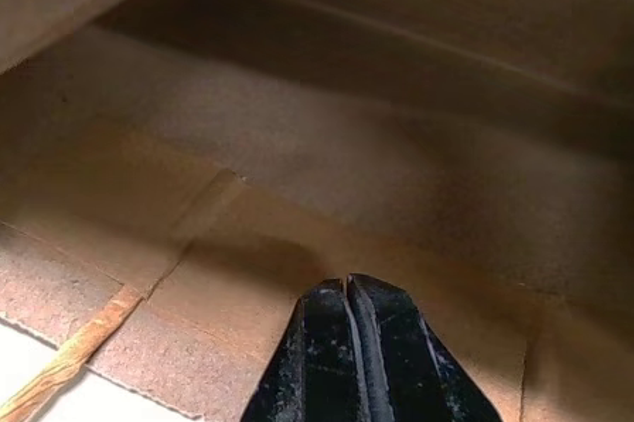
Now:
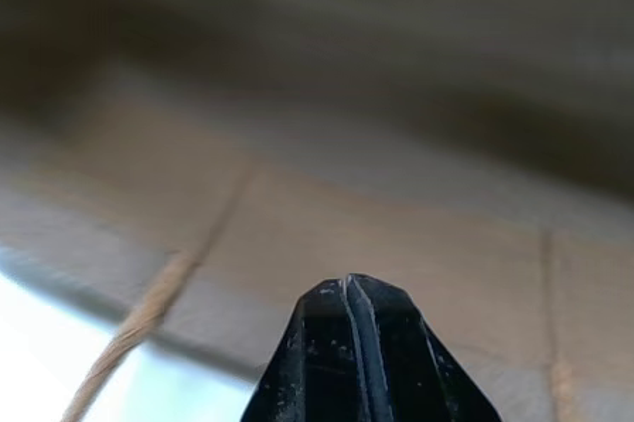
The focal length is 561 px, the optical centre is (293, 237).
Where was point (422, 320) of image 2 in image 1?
on the gripper
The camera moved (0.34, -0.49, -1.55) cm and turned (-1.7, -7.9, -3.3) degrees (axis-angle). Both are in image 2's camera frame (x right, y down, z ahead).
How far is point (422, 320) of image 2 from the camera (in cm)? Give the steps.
Same point in image 1: it moves with the camera, so can't triangulate
Depth by eye ≈ 7.4 cm
